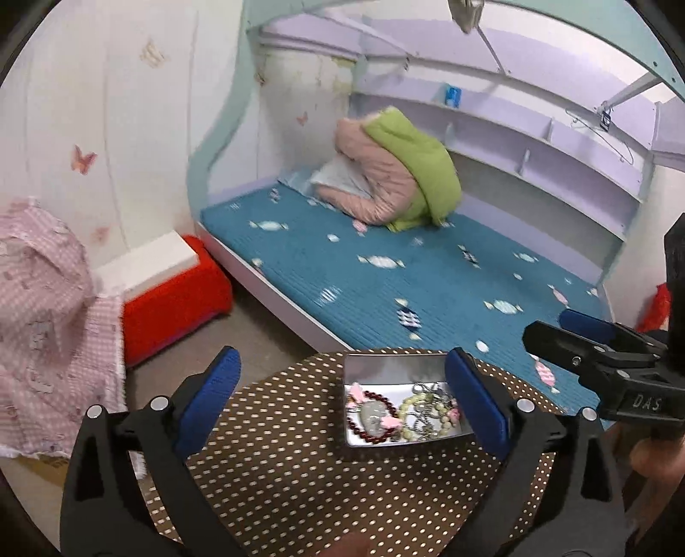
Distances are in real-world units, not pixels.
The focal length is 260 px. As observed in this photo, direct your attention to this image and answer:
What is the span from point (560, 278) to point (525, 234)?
0.337 m

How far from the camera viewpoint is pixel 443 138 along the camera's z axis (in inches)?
49.12

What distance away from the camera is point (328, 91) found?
1.372 m

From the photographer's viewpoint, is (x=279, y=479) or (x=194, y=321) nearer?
(x=279, y=479)

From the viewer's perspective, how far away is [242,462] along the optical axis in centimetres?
20.1

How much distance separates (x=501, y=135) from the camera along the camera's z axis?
1078 millimetres

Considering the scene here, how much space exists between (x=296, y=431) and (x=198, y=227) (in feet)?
3.999

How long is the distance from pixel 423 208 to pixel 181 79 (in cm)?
127.0

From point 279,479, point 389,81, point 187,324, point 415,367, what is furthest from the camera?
point 389,81

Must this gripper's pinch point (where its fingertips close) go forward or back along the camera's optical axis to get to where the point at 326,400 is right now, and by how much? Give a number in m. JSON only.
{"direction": "forward", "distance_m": 0.142}

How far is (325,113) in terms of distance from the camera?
4.794ft

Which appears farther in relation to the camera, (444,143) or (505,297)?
(444,143)

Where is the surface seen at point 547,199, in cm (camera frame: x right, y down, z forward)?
(113.0, -41.9, 107.8)

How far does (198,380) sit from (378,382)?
0.240m

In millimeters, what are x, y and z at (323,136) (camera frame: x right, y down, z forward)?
(-125, -917, 1564)

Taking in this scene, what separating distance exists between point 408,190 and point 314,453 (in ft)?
3.546

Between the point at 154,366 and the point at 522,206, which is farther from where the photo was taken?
the point at 522,206

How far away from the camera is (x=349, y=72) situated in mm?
1393

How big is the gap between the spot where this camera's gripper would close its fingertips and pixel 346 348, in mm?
607

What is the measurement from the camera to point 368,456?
0.204 meters

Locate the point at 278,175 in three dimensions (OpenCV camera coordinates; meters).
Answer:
(-0.385, -0.605, 1.465)

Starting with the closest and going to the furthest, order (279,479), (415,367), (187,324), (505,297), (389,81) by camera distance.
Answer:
1. (279,479)
2. (415,367)
3. (505,297)
4. (187,324)
5. (389,81)

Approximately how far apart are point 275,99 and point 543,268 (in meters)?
1.710

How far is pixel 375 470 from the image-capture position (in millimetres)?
212

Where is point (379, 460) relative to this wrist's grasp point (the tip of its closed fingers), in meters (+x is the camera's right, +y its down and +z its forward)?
(0.037, 0.153, 0.088)

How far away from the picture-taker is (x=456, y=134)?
1.247 metres

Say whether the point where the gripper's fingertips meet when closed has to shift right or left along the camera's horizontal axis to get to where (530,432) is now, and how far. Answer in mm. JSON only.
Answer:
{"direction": "right", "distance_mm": 56}
